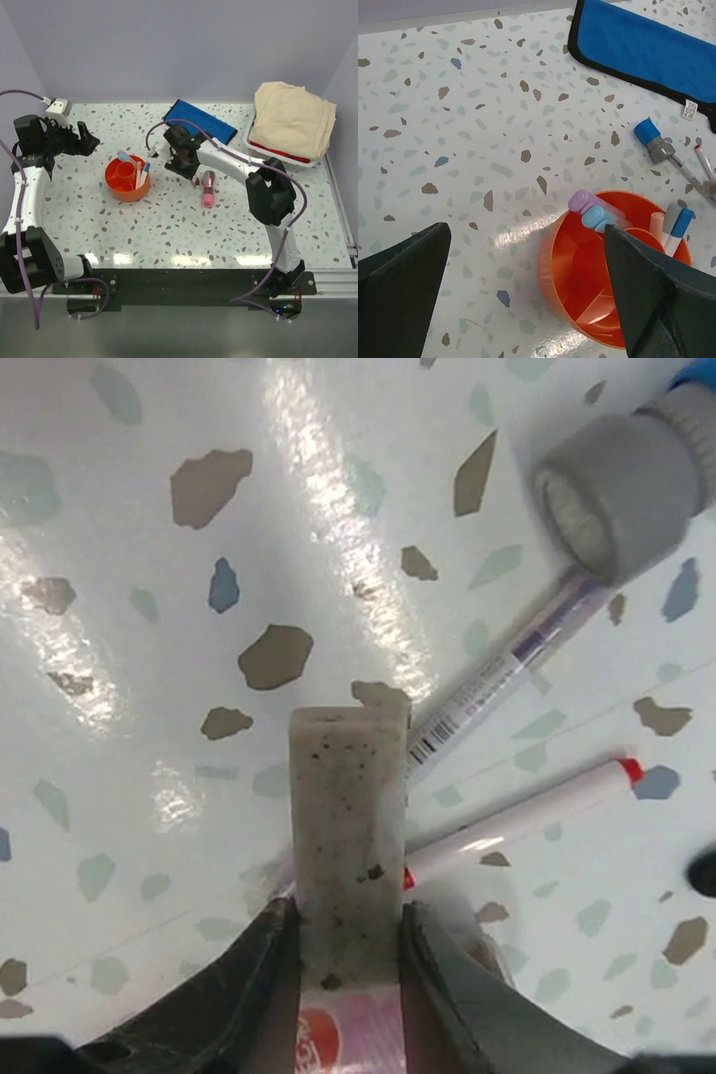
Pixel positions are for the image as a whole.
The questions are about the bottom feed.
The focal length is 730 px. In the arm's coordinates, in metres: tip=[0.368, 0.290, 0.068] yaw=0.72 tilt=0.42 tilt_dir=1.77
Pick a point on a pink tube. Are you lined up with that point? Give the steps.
Pink tube: pixel (353, 1070)
Where the gripper would land: (349, 902)
Error right in the picture ≈ 0.005 m
Error up in the picture ≈ -0.069 m
Picture right, in the arm's axes = (cos(yaw), sin(yaw)) = (cos(0.72), sin(0.72)) = (0.752, 0.659)
Picture up, in the arm's axes = (-sin(yaw), cos(yaw)) = (-0.659, 0.752)
Move = error right * picture right + error up * picture up = 0.005 * (0.752, 0.659) + (-0.069) * (-0.659, 0.752) = (0.049, -0.049) m
Goal = tip + move = (0.368, 0.290) + (0.049, -0.049) = (0.417, 0.241) m
Length of the move = sqrt(0.049^2 + (-0.049)^2) = 0.069 m
Lined up (within 0.02 m)? 0.069 >= 0.02, so no
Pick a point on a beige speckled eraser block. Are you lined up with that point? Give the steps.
Beige speckled eraser block: pixel (347, 795)
Where the gripper would land: (349, 902)
Error right in the picture ≈ -0.002 m
Error up in the picture ≈ 0.030 m
Picture right, in the arm's axes = (cos(yaw), sin(yaw)) = (cos(0.72), sin(0.72)) = (0.752, 0.659)
Picture up, in the arm's axes = (-sin(yaw), cos(yaw)) = (-0.659, 0.752)
Move = error right * picture right + error up * picture up = -0.002 * (0.752, 0.659) + 0.030 * (-0.659, 0.752) = (-0.021, 0.021) m
Goal = tip + move = (0.368, 0.290) + (-0.021, 0.021) = (0.347, 0.311) m
Length of the move = sqrt((-0.021)^2 + 0.021^2) = 0.030 m
Lined up (within 0.02 m)? 0.030 >= 0.02, so no
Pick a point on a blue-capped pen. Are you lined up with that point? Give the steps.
Blue-capped pen: pixel (503, 677)
Where the gripper would land: (349, 902)
Error right in the picture ≈ 0.051 m
Error up in the picture ≈ 0.029 m
Picture right, in the arm's axes = (cos(yaw), sin(yaw)) = (cos(0.72), sin(0.72)) = (0.752, 0.659)
Picture up, in the arm's axes = (-sin(yaw), cos(yaw)) = (-0.659, 0.752)
Move = error right * picture right + error up * picture up = 0.051 * (0.752, 0.659) + 0.029 * (-0.659, 0.752) = (0.019, 0.055) m
Goal = tip + move = (0.368, 0.290) + (0.019, 0.055) = (0.387, 0.345) m
Length of the move = sqrt(0.019^2 + 0.055^2) = 0.058 m
Lined up (within 0.02 m)? 0.058 >= 0.02, so no
